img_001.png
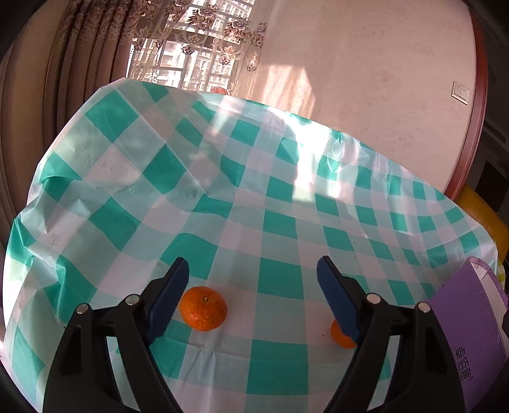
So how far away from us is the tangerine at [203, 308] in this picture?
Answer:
Maybe 6 in.
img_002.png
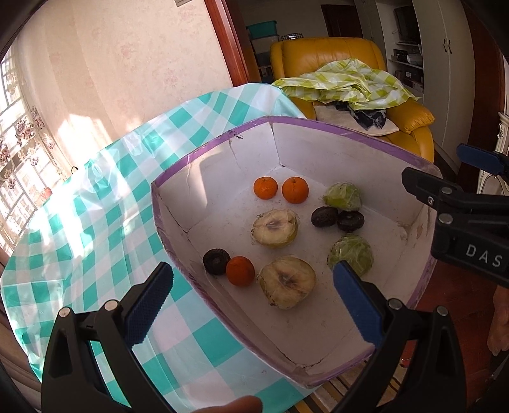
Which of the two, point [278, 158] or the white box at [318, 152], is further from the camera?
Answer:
Point [278, 158] is deeper.
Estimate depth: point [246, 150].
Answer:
Point [246, 150] sits about 14 in away.
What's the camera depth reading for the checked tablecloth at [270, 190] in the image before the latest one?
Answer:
It's 16 in away.
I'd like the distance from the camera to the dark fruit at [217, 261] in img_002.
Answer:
It's roughly 10 in from the lens.
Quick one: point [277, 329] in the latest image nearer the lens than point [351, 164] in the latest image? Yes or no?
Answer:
yes
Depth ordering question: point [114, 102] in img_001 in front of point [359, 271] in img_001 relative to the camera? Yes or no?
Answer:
yes
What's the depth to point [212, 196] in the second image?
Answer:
It's about 14 in away.
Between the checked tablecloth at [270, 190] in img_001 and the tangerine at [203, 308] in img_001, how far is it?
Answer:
Roughly 12 in in a straight line.
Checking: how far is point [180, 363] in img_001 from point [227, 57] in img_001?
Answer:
~51 in
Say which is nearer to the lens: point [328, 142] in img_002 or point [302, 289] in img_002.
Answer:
Pretty sure it's point [302, 289] in img_002.
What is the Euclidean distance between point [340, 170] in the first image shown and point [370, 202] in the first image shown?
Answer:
5 in
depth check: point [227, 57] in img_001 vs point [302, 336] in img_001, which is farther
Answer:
Point [227, 57] in img_001 is more distant.
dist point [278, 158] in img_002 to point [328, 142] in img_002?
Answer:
Best guess: 5 in.
